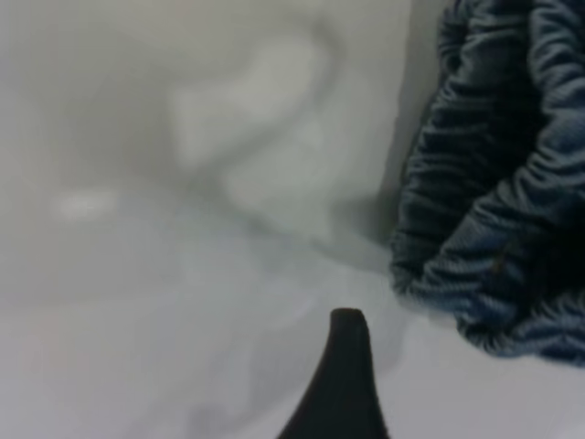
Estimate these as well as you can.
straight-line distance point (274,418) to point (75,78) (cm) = 11.3
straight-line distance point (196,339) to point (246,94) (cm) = 6.9
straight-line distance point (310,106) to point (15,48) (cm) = 7.4
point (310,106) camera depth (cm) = 15.7
